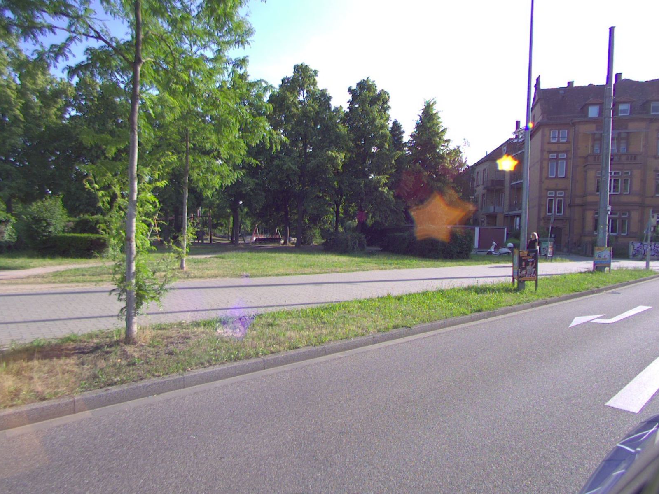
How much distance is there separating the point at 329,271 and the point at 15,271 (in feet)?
31.4

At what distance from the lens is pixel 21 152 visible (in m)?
25.6

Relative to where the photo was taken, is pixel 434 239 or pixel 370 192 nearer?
pixel 434 239

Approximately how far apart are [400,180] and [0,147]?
85.6 feet

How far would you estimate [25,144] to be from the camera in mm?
24642

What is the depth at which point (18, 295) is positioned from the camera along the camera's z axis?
7.36 meters

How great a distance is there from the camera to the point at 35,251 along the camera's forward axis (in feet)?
52.1

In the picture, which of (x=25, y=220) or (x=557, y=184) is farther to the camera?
(x=557, y=184)

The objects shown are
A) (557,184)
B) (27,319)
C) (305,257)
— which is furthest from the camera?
(557,184)

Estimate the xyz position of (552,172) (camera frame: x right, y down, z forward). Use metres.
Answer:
(24.59, -7.94, 46.96)

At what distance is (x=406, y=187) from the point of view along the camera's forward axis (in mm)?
30989

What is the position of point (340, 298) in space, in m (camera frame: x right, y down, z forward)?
(0.22, 1.09, 9.00)

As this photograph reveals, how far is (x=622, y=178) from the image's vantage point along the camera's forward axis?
40.0 meters

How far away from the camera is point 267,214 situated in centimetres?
3952

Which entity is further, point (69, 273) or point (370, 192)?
point (370, 192)

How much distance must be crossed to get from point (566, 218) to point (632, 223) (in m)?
5.21

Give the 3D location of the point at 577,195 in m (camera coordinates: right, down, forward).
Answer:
(24.27, -4.90, 41.92)

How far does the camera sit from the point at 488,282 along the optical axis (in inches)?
492

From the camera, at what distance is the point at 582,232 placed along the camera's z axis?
4185cm

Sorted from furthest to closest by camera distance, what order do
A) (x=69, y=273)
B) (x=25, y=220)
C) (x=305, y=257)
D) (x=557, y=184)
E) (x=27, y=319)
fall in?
1. (x=557, y=184)
2. (x=305, y=257)
3. (x=25, y=220)
4. (x=69, y=273)
5. (x=27, y=319)

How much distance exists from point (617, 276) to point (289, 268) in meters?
13.6

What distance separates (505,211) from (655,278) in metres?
41.5

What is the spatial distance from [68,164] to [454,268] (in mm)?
23471
